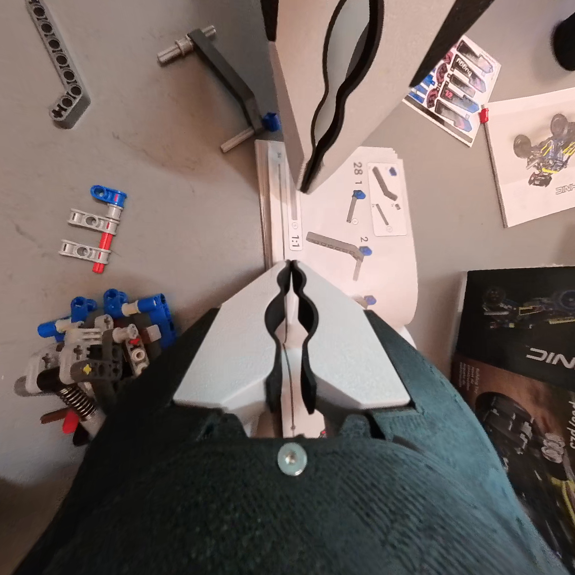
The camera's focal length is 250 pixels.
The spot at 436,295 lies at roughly 201 mm from the camera.
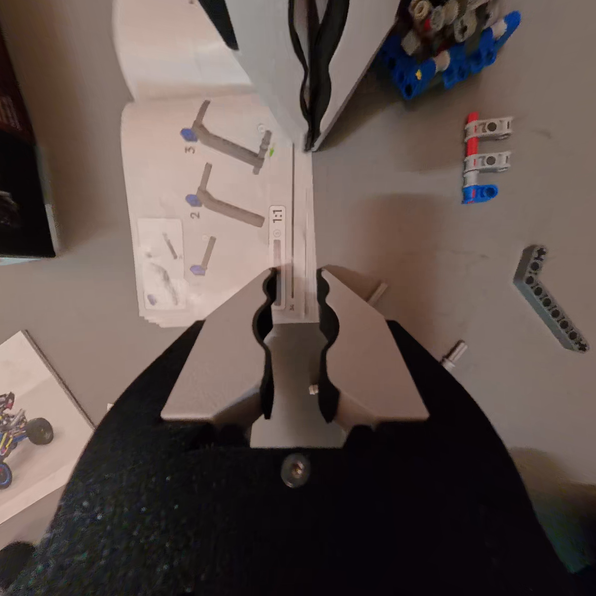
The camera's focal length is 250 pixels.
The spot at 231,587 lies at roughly 37 mm from the camera.
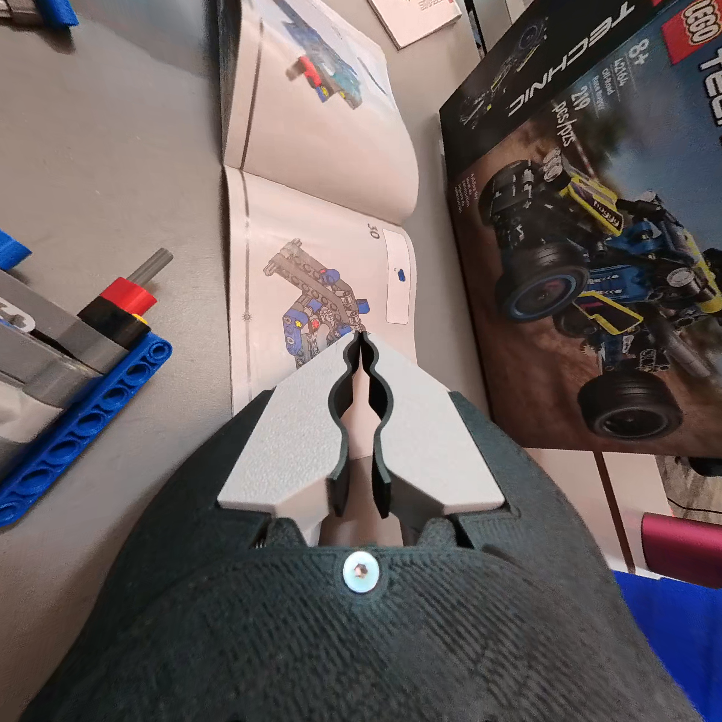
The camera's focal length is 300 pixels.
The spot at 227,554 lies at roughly 55 mm from the camera.
